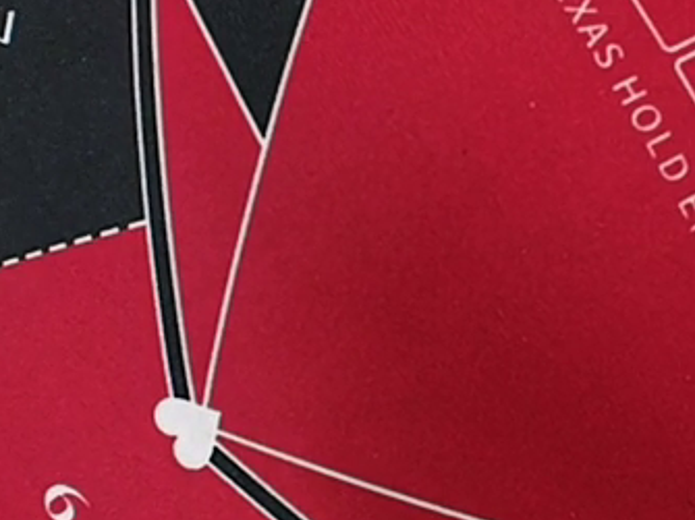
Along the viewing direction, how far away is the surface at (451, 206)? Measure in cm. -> roughly 13.1 centimeters
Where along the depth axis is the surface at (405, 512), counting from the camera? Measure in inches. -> roughly 5.3 inches
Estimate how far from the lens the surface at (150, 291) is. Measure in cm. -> roughly 14.8 centimeters
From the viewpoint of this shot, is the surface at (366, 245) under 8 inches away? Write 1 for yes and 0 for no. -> 1
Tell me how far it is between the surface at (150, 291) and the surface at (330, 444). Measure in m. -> roughly 0.050 meters
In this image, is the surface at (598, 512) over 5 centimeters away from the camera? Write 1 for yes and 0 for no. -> 1
